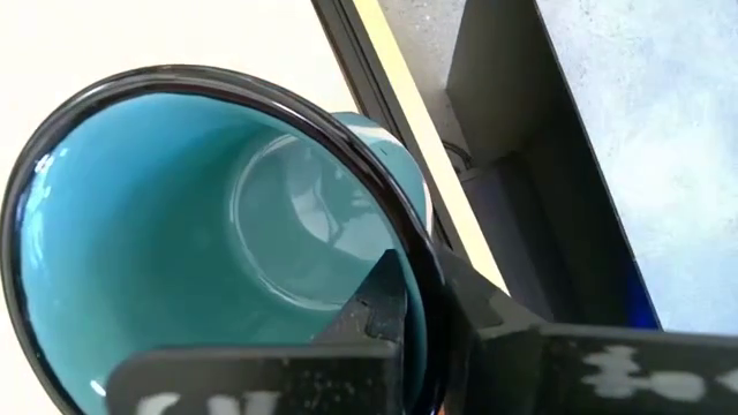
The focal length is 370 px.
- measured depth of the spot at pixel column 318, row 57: 19.5 cm
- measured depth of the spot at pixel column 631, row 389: 3.6 cm
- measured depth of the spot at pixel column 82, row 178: 9.9 cm
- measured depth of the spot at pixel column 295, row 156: 13.8 cm
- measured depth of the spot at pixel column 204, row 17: 19.5 cm
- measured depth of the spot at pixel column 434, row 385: 8.0 cm
